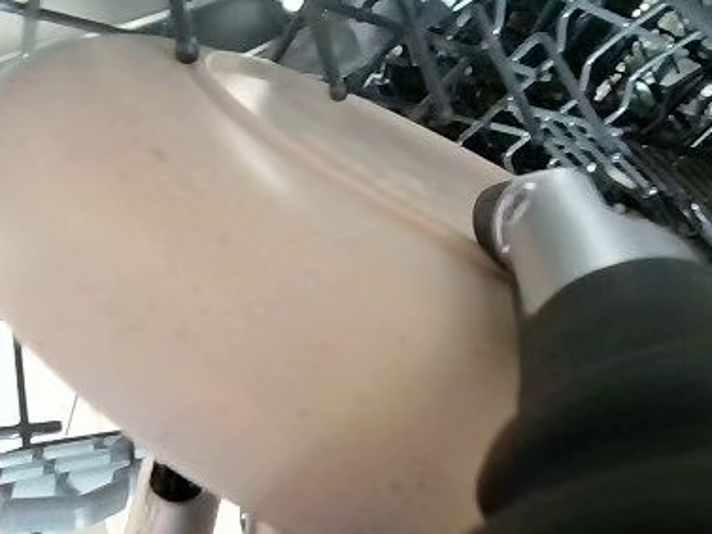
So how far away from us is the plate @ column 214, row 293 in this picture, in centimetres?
Its depth is about 8.0 centimetres.
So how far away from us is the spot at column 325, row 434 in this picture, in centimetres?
Its depth is about 7.8 centimetres.
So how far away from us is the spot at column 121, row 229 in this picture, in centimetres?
Its depth is about 8.2 centimetres.
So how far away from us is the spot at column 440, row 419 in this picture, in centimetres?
Its depth is about 7.9 centimetres.
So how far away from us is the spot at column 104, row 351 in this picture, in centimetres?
Its depth is about 8.1 centimetres.
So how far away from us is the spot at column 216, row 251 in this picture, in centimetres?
Its depth is about 8.2 centimetres.
